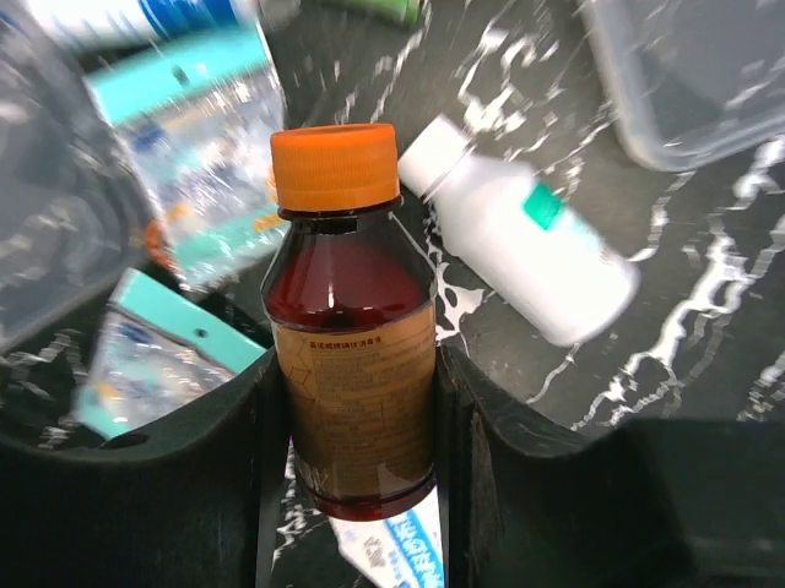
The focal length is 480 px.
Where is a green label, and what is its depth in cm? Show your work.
Pixel: (543, 207)
Endpoints: (530, 195), (557, 218)
Span in the image = √((557 - 530)² + (218 - 195)²) = 35 px
True span ≈ 1.3 cm
Depth = focal length · true span / span in the image = 480 · 1.3 / 35 = 17.8 cm
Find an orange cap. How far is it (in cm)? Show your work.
Pixel: (341, 165)
Endpoints: (273, 173), (397, 162)
Span in the image = √((397 - 273)² + (173 - 162)²) = 124 px
True span ≈ 2.8 cm
Depth = focal length · true span / span in the image = 480 · 2.8 / 124 = 10.8 cm
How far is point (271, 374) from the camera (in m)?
0.115
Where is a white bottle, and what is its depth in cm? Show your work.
Pixel: (535, 251)
Endpoints: (416, 139), (609, 323)
Span in the image = √((609 - 416)² + (323 - 139)²) = 267 px
True span ≈ 9.9 cm
Depth = focal length · true span / span in the image = 480 · 9.9 / 267 = 17.8 cm
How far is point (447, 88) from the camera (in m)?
0.204
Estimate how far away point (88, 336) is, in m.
0.249
